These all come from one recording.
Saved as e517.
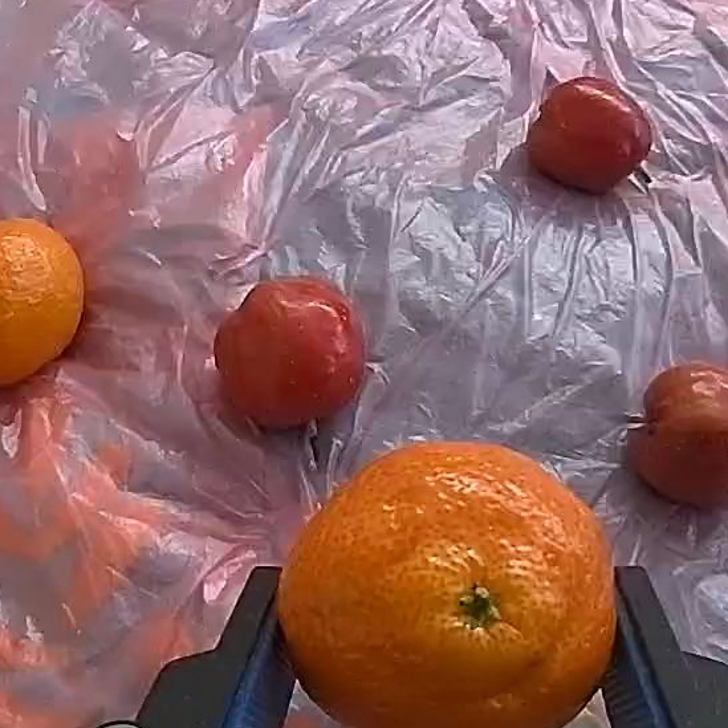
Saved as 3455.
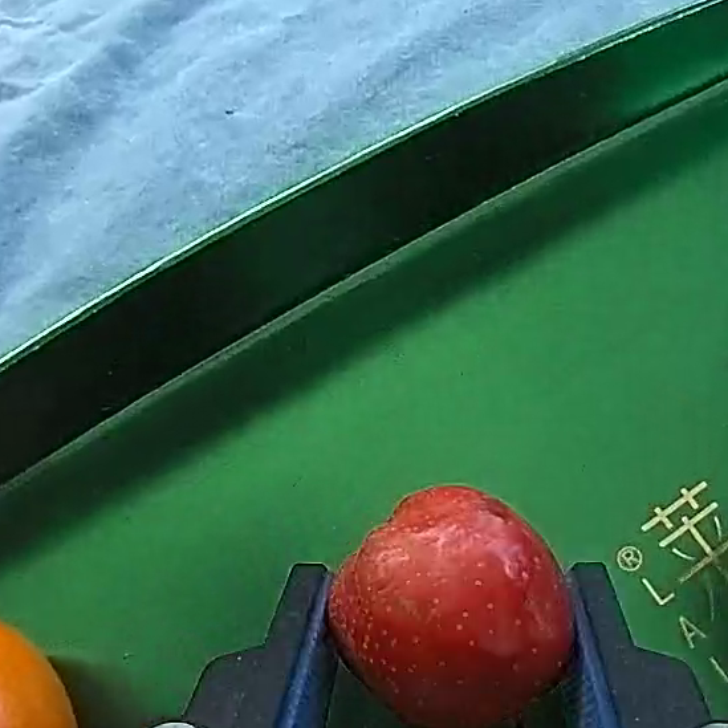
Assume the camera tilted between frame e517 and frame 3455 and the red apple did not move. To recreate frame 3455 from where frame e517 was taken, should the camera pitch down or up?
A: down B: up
B
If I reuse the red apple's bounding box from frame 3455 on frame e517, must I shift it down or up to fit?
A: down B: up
B
